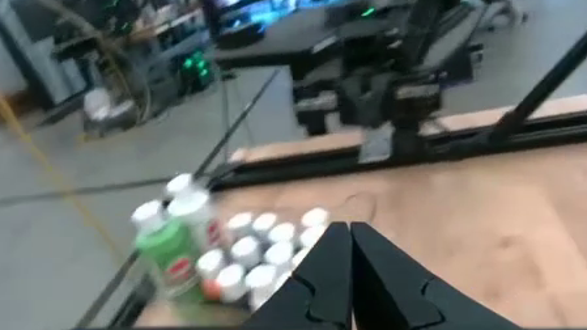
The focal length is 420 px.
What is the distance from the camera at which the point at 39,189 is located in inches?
134.39

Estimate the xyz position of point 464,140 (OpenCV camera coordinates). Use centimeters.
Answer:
(27.6, -3.9, 67.1)

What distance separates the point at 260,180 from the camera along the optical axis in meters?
0.773

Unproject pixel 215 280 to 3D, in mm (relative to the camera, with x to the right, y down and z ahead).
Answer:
(-79, 117, 433)

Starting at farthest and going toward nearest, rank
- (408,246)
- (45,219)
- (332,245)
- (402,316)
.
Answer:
1. (45,219)
2. (408,246)
3. (332,245)
4. (402,316)

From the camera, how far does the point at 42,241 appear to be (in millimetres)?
2604

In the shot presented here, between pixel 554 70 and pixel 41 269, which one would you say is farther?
pixel 41 269

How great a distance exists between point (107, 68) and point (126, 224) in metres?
2.279

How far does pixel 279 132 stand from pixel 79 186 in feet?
5.203

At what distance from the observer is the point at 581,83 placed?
249.7cm

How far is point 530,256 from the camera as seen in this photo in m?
0.461

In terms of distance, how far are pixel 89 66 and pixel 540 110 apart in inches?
169.54

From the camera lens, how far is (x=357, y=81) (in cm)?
49.2

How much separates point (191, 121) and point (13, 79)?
2662 millimetres

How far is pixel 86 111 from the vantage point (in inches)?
165.14

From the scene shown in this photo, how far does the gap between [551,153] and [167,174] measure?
271.0cm

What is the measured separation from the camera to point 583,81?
8.175 ft

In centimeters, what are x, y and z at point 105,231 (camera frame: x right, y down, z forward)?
(-111.0, 39.0, 252.8)

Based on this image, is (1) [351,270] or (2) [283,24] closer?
(1) [351,270]

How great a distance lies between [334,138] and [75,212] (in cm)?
255.0

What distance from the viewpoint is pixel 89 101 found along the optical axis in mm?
4185

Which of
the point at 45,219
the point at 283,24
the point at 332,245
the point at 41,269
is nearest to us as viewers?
the point at 332,245

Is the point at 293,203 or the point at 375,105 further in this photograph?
the point at 293,203
